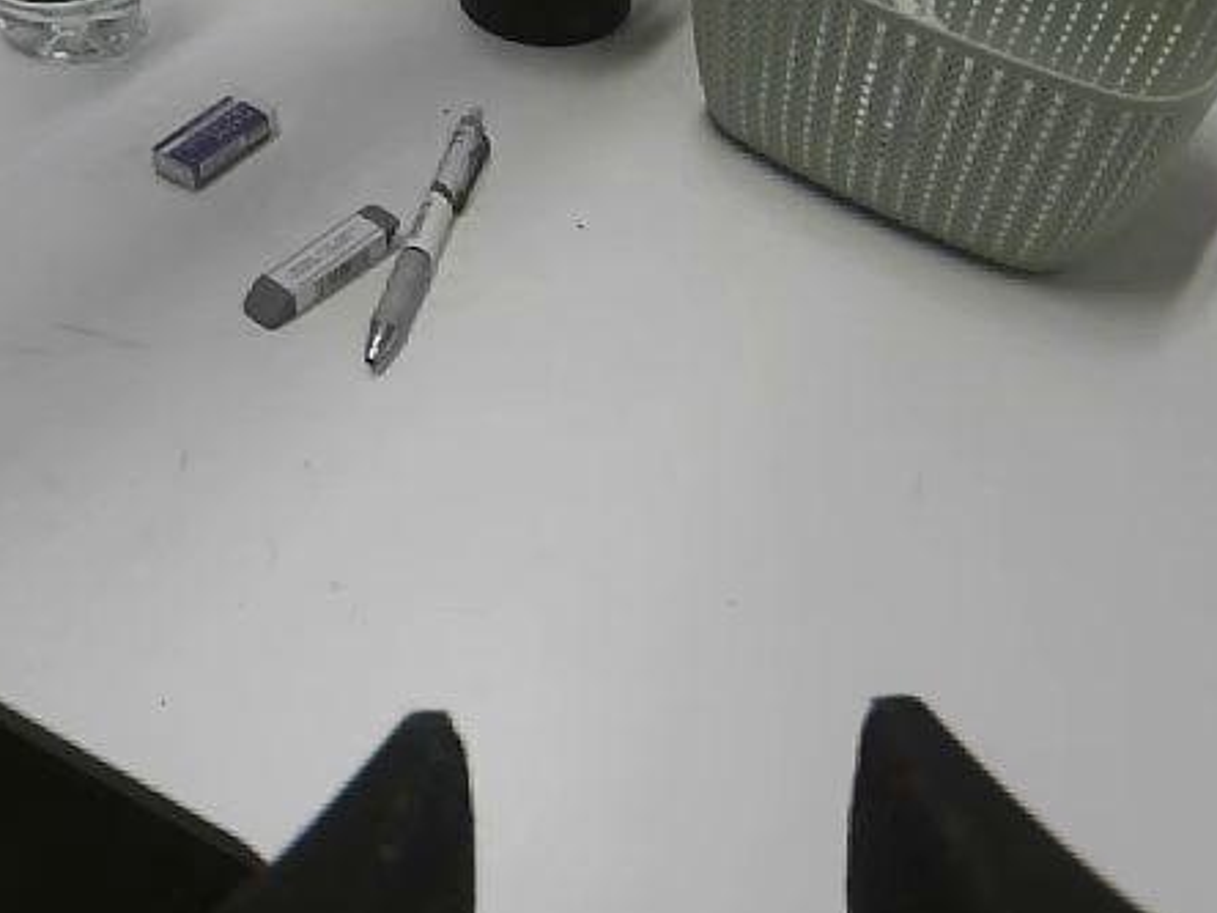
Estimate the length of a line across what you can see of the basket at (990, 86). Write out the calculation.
Real size: about 19.3 cm
Edge pixels: (705, 97), (1215, 97)
Apparent size = 1215 - 705 = 510 px
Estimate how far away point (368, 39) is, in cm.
57.3
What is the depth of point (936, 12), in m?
0.60
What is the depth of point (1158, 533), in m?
0.44
